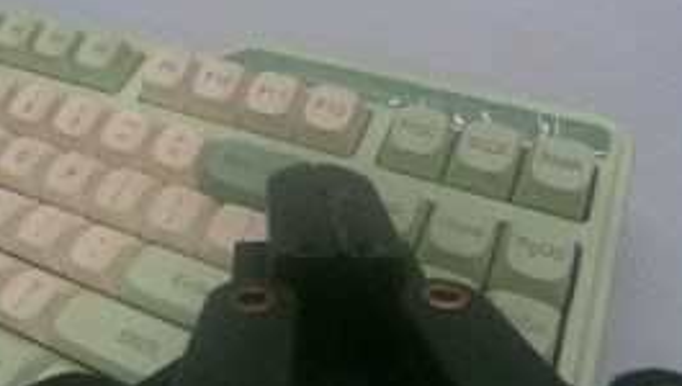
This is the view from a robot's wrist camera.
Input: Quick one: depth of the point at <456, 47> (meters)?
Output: 0.245
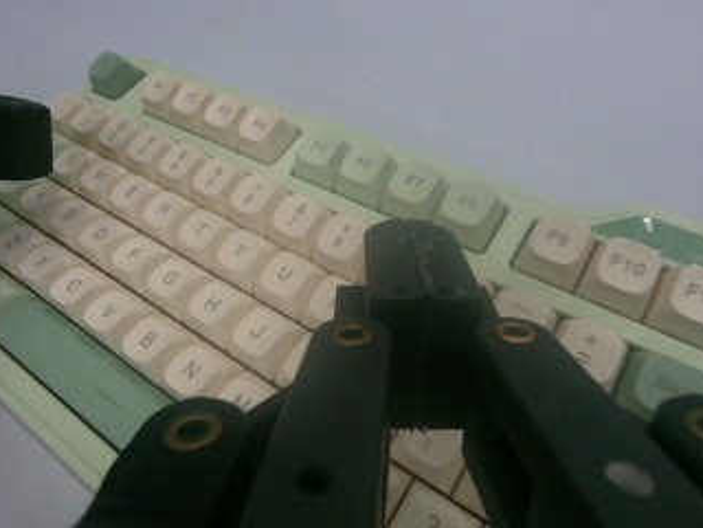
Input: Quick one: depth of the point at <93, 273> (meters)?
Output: 0.162
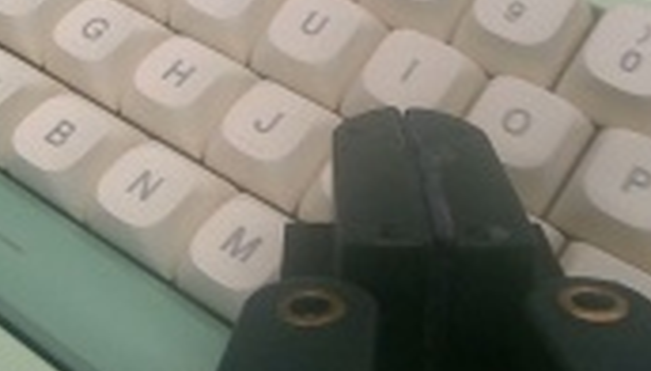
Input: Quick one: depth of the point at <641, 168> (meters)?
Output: 0.117
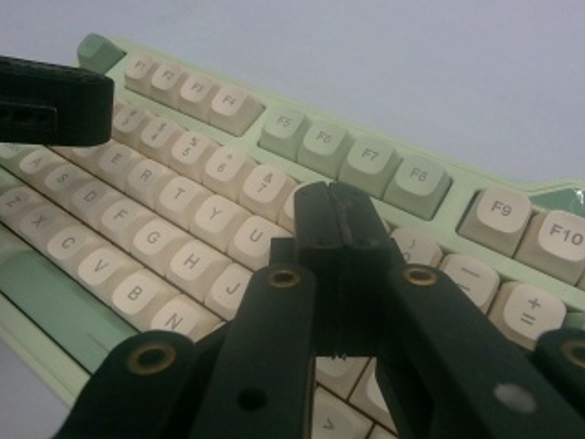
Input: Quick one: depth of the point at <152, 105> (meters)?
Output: 0.187
